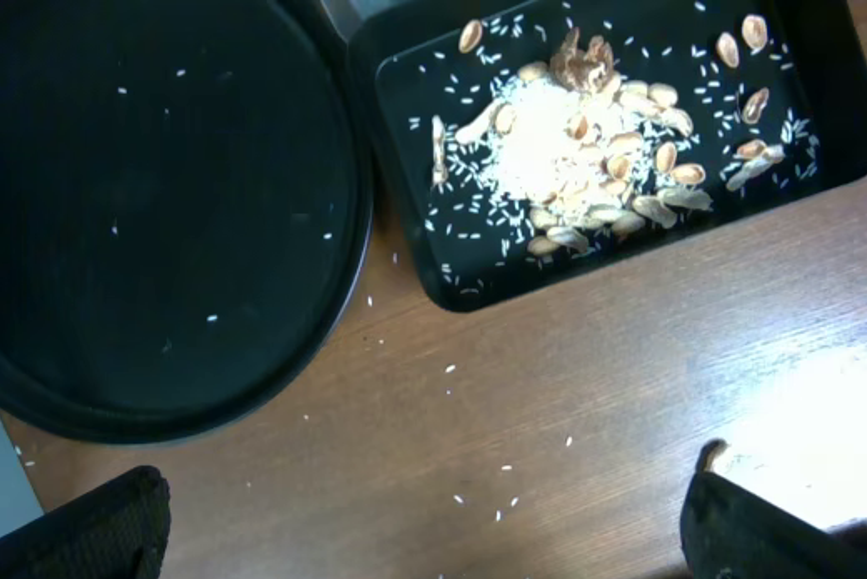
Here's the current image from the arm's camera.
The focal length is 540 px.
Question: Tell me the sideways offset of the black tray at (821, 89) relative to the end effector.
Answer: Approximately 23.6 cm right.

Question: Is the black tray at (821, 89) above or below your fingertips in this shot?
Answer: The black tray at (821, 89) appears above the fingertips in the shot.

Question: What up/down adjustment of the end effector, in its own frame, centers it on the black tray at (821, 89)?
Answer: Should be 5.2 cm up.

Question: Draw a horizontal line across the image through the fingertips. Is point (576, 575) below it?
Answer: Yes.

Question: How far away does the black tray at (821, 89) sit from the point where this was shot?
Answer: The depth is 32.0 cm.

